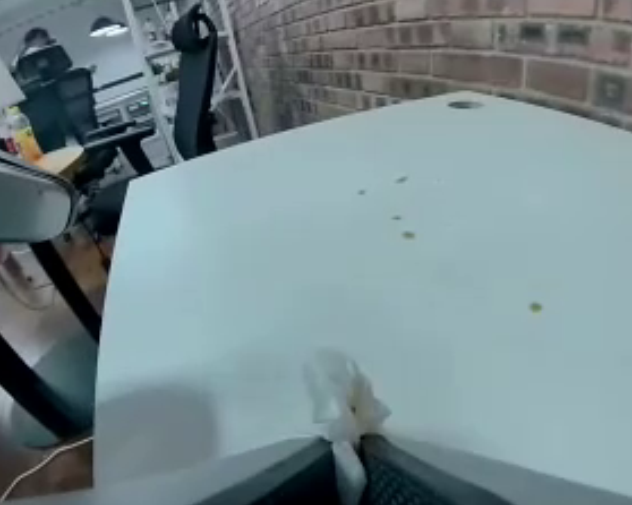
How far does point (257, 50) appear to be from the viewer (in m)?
1.765

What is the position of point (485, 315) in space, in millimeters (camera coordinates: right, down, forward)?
(83, 31, 152)

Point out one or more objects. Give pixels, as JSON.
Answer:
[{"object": "crumpled white tissue", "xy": [340, 390]}]

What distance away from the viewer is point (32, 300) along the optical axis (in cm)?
184.9

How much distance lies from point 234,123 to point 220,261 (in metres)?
2.995

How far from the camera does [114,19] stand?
3785mm

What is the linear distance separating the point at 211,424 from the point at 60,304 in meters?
2.191

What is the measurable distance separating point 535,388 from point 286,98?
170.4cm

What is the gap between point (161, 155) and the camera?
3073 millimetres

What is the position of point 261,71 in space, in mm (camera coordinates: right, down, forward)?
(-317, -1021, 1813)

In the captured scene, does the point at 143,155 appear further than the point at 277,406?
Yes

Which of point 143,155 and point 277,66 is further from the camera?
point 277,66

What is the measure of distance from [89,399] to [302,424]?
145.8cm

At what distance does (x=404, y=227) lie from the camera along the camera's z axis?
0.228m

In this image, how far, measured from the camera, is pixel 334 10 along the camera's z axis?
92.4 centimetres

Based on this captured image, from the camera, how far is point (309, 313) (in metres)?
0.177

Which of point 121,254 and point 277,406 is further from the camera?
point 121,254

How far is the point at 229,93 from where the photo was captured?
2.265 metres
